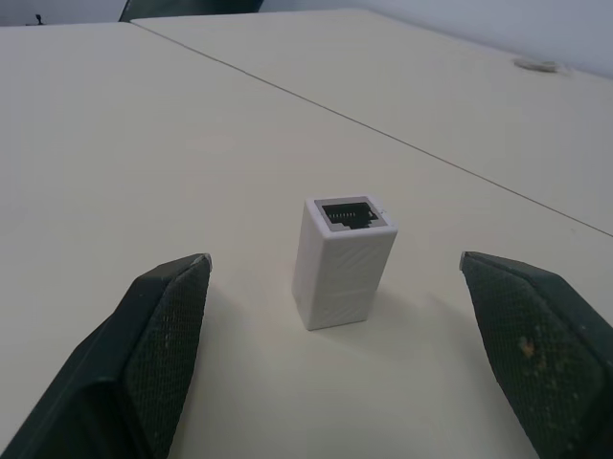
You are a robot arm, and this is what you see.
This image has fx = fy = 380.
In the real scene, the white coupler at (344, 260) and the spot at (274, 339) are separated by 3.2 cm, point to point.
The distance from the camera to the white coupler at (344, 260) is 9.5 cm.
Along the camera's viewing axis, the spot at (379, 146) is 22.0 cm out.
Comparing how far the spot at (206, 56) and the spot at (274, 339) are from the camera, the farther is the spot at (206, 56).
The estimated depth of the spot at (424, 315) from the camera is 11.8 cm.
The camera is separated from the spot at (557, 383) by 6.3 cm.
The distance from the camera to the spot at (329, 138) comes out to 22.1 cm.
